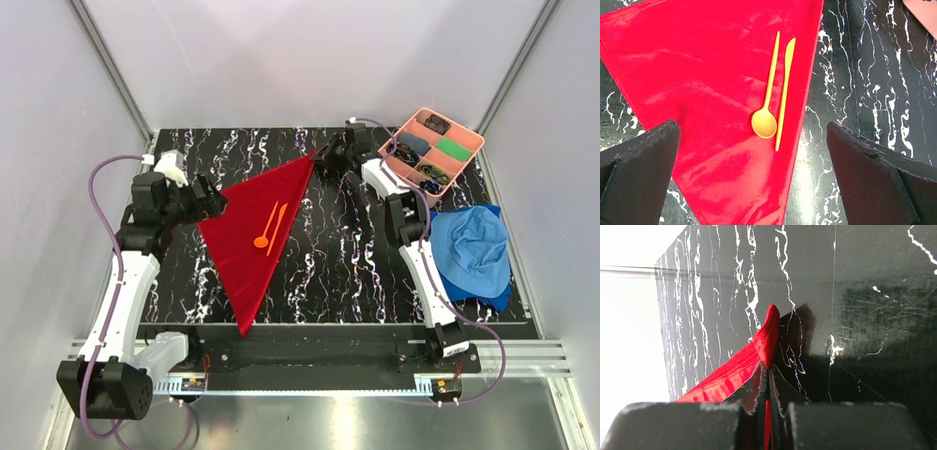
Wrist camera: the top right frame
[request] does the napkin @ 705,59 fall within 5 inches of gripper tips
Answer yes or no.
[reply] No
